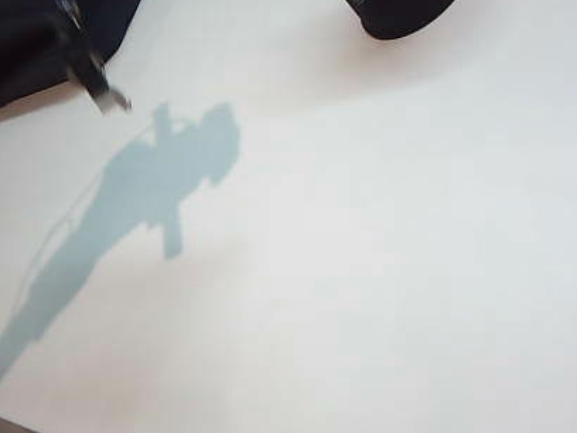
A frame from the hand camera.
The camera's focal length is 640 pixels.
Estimate the true distance between pixel (526, 293) and pixel (335, 235). Straight-line distance, pixel (526, 293) to pixel (335, 235): 12.7 centimetres.
Work out how far pixel (75, 30) is from the camera's viewpoint. Relative to the camera, pixel (75, 30) sits at a depth of 40.8 centimetres.
Compare the depth of pixel (335, 235) and pixel (64, 416). Which is farther? Out of pixel (335, 235) and pixel (64, 416), the one further from the camera is pixel (64, 416).
